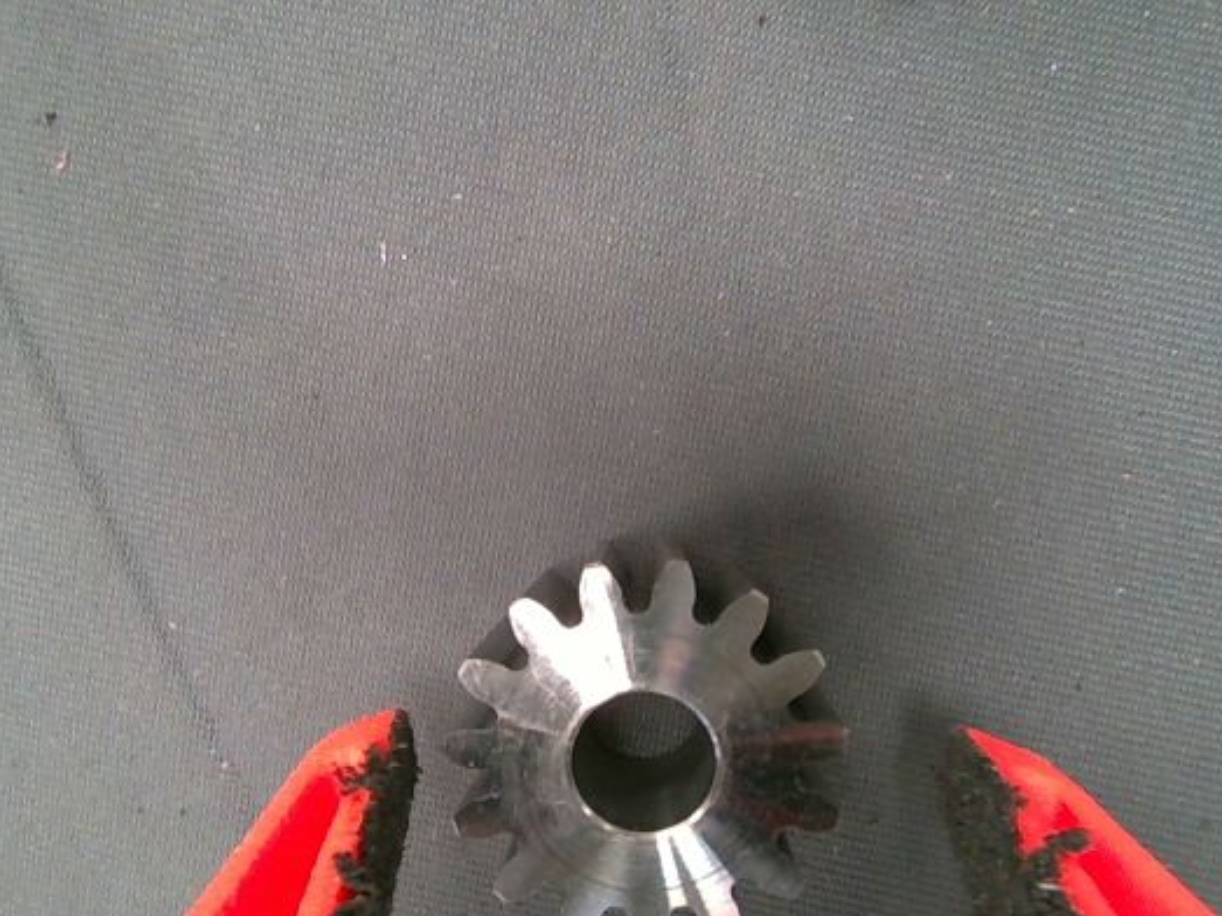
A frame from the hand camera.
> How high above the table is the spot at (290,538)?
It's 0.0 cm up.
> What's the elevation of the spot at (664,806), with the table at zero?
It's 1.9 cm up.
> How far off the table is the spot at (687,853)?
Its height is 2.2 cm.
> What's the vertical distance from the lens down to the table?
It's 11.6 cm up.
